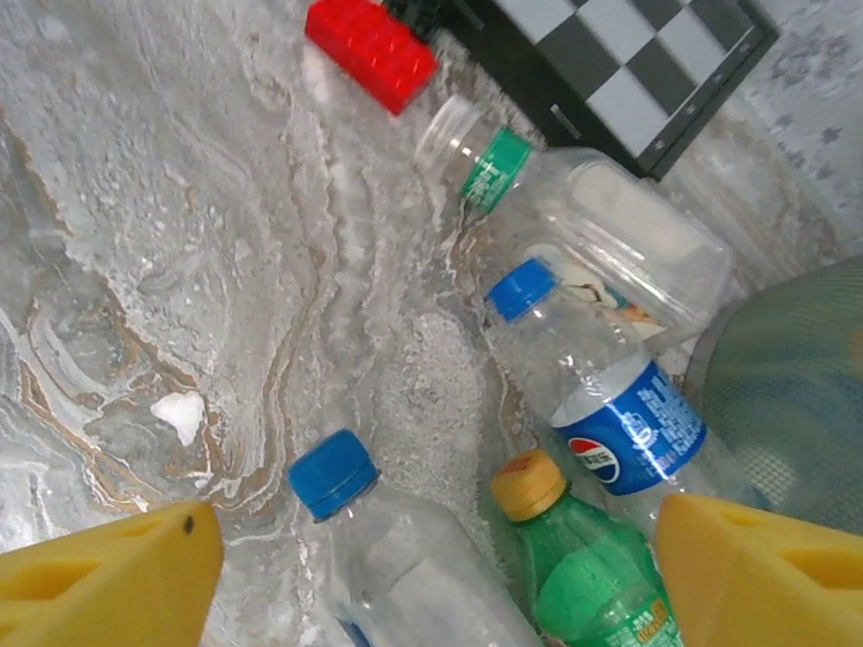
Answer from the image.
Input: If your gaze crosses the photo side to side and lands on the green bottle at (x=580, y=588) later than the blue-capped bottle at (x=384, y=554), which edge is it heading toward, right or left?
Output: right
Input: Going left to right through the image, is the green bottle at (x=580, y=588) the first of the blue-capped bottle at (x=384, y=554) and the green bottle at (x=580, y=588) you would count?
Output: no
